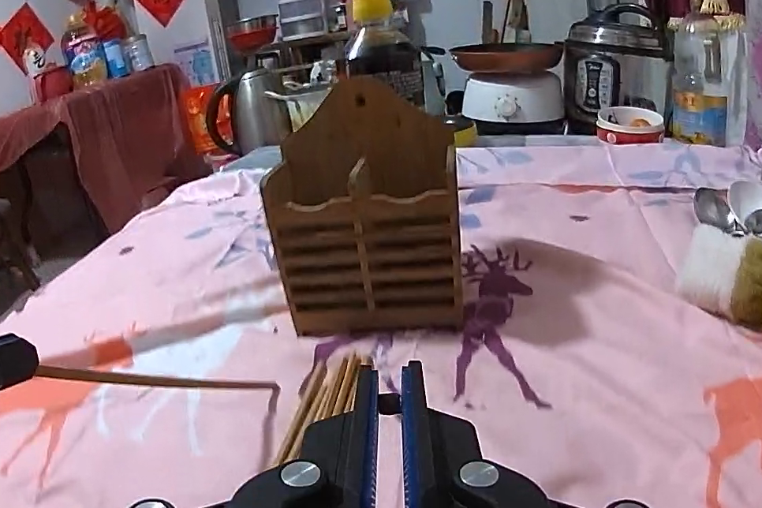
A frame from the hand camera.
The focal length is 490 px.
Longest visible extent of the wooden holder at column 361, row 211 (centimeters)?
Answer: Maybe 20.2 cm.
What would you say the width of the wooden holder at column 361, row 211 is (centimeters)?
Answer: Just about 14.2 cm.
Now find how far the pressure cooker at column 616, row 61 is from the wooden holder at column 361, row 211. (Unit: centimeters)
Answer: About 77.7 cm, straight-line.
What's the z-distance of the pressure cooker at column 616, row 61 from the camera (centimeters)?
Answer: Approximately 84.7 cm.
